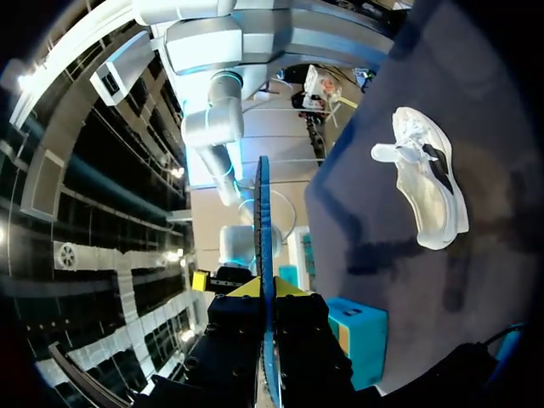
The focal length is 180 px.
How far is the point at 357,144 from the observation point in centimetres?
52.6

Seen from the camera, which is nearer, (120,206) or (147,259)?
(120,206)

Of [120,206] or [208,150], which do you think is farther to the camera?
[120,206]

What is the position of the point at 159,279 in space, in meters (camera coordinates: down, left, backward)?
(2.287, 3.580, -4.675)

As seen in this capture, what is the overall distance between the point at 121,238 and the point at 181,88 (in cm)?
476.2

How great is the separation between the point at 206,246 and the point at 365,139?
2163 millimetres

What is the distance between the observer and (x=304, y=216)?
230.8 centimetres

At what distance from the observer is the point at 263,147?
2553 mm

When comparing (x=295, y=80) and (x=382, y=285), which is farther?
(x=295, y=80)

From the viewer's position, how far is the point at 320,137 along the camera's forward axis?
251.2 centimetres

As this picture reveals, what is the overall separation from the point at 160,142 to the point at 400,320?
21.177 ft

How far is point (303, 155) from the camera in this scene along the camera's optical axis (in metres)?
2.61

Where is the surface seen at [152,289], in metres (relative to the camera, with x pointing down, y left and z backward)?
(2.507, 3.642, -4.272)

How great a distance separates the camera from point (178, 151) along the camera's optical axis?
5.69 meters

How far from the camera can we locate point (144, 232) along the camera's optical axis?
4.34m

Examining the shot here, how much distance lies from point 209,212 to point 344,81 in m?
2.33

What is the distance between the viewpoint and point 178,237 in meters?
5.97

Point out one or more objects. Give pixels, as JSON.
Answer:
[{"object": "insole", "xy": [264, 247]}, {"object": "shoe", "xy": [426, 183]}]
